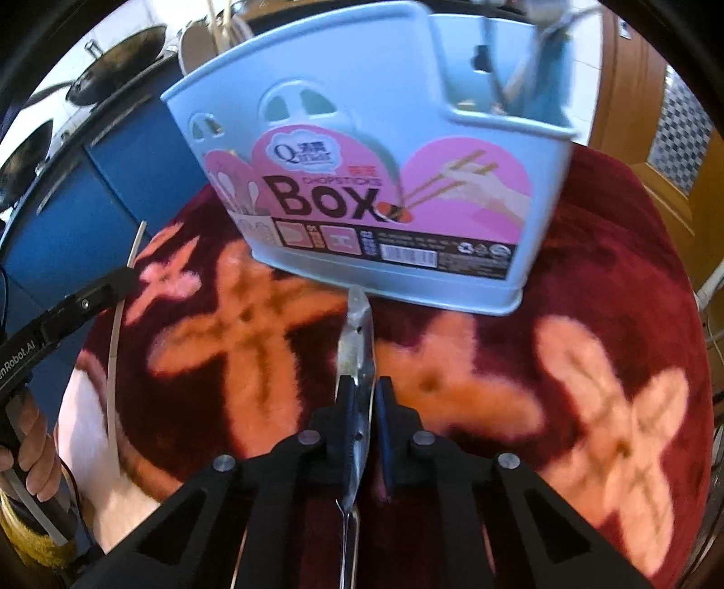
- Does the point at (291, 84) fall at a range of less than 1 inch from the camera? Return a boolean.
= false
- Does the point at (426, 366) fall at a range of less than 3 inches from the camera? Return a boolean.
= false
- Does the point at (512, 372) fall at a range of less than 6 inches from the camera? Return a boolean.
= true
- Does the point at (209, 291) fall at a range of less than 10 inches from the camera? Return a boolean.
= true
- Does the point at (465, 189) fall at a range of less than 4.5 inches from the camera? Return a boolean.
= true
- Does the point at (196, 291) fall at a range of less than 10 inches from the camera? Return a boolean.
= true
